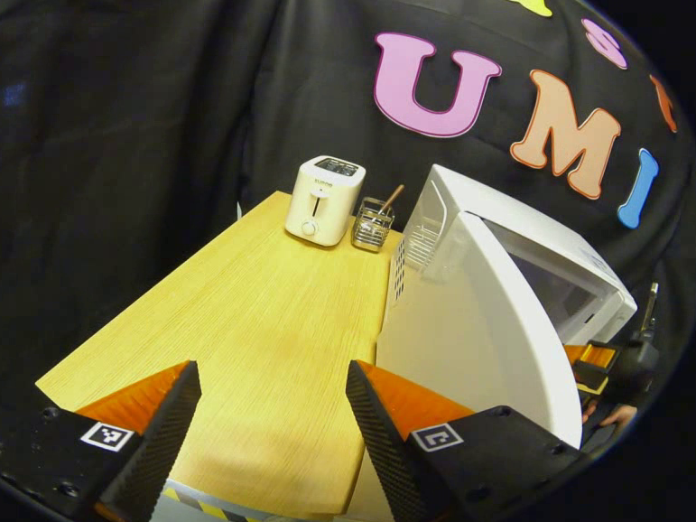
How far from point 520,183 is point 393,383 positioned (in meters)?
0.745

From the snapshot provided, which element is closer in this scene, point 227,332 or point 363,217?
point 227,332

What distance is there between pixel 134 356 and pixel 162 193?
0.364 m

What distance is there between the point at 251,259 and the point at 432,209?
0.312 m

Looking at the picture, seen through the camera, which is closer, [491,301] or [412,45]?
[491,301]

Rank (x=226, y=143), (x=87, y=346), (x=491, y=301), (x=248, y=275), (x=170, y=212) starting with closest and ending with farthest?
(x=491, y=301), (x=87, y=346), (x=248, y=275), (x=170, y=212), (x=226, y=143)

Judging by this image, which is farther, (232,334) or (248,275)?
(248,275)

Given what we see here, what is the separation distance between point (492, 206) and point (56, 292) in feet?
2.198

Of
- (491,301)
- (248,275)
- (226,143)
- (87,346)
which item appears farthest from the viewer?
(226,143)

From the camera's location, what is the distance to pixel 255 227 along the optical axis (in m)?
0.567

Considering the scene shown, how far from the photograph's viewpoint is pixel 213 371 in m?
0.281

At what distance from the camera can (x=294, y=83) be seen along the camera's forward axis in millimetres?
618

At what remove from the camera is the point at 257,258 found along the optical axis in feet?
1.588

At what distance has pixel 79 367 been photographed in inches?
7.69

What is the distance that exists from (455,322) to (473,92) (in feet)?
2.128

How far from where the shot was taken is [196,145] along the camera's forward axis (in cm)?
53.5

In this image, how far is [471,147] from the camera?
64.1 centimetres

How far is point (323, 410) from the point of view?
294 millimetres

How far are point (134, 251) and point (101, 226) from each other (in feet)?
0.350

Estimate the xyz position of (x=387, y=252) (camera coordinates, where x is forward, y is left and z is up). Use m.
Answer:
(0.661, -0.092, 0.021)

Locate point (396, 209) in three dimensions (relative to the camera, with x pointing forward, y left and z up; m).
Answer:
(0.790, -0.140, 0.160)

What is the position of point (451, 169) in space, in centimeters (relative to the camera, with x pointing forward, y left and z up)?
(69.4, -28.6, 26.1)

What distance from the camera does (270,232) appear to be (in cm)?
56.8
